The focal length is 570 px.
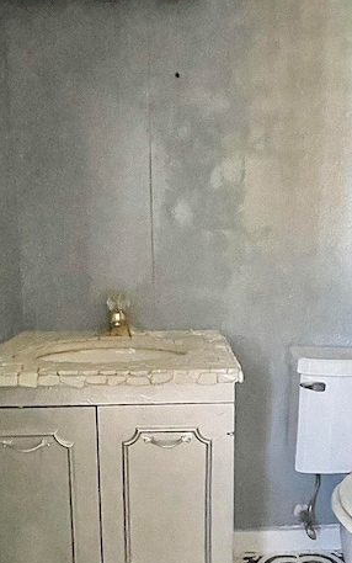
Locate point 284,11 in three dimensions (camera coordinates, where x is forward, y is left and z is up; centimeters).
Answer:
(182, -34, 82)

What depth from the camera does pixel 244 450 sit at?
1.94m

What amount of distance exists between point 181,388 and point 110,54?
1.09 metres

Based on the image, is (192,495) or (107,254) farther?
(107,254)

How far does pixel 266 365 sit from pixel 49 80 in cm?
113

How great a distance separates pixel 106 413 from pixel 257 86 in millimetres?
1121

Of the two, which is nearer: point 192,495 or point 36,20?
point 192,495

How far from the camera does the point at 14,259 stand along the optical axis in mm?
1871

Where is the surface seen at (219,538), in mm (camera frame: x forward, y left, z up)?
(1404, -115, -671)

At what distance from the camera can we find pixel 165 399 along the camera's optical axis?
137 cm

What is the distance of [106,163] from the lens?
188 cm

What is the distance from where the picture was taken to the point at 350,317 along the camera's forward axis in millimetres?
1888

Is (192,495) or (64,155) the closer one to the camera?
(192,495)

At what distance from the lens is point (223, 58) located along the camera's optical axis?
184 cm

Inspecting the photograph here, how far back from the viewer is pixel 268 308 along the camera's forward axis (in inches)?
74.8

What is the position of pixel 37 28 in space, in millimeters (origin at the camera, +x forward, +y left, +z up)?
(1857, 403, 744)

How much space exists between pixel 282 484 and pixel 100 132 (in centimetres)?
134

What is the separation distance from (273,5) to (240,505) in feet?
5.43

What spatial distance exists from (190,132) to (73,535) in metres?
1.24

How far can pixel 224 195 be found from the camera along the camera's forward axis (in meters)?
1.87

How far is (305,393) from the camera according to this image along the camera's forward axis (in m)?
1.70
